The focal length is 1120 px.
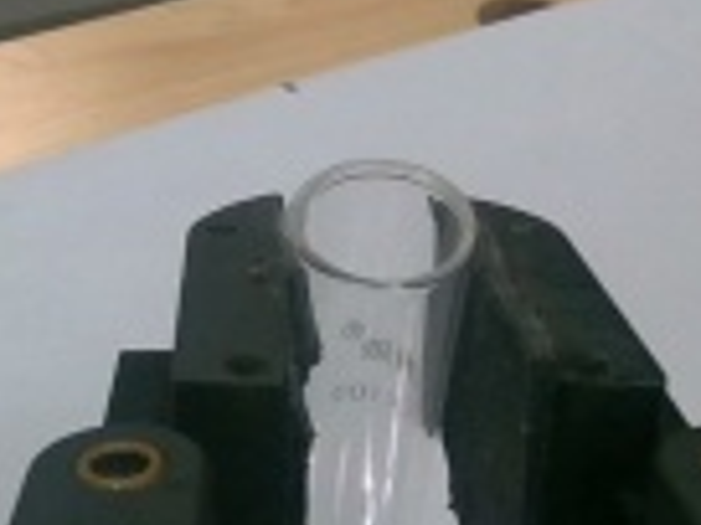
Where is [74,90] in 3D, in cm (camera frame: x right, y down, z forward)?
(-11.2, -7.0, 44.5)

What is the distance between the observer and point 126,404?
0.289 ft

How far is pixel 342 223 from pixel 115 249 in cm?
25.8

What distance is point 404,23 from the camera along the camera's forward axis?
1.688 feet

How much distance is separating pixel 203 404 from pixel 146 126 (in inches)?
13.07

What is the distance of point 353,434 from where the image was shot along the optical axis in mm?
99

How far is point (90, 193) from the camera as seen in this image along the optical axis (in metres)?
0.370

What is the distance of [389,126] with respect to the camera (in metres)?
0.420

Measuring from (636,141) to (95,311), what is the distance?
220mm

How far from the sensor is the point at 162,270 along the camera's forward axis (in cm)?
34.9

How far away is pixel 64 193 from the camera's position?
1.208ft

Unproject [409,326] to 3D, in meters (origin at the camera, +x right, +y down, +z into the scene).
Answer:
(0.005, 0.005, 0.095)

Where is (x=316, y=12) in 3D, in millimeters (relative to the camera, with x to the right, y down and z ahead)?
(-16, -113, 511)

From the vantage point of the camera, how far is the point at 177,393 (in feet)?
0.262

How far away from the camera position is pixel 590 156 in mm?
424
